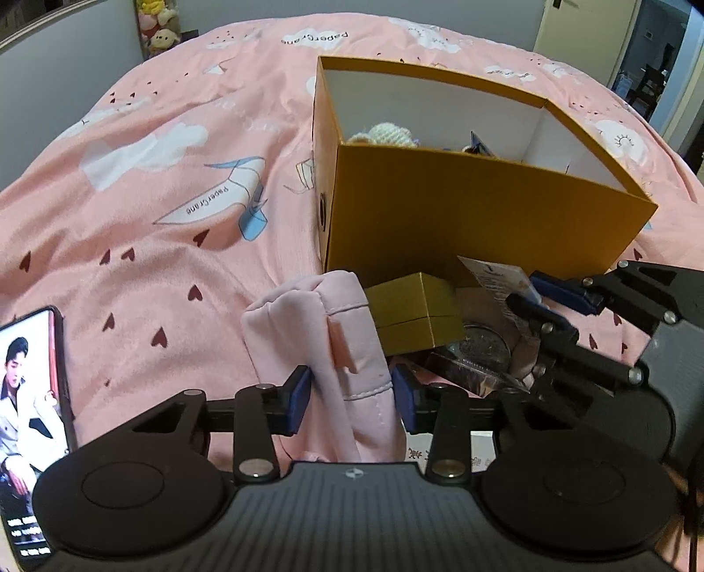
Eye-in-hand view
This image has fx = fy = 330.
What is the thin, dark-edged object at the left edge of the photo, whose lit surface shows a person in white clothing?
A smartphone
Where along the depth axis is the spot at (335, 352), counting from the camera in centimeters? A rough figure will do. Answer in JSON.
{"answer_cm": 14}
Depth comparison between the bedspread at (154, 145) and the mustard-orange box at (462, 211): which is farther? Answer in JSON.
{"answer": "bedspread"}
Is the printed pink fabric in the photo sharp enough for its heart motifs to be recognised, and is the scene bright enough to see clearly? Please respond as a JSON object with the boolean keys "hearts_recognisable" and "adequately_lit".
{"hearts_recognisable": true, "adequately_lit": true}
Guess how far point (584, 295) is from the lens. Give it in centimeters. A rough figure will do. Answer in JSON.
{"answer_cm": 16}
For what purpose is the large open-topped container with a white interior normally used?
Storing or packaging items
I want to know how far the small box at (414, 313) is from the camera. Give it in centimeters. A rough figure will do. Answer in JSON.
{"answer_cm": 18}
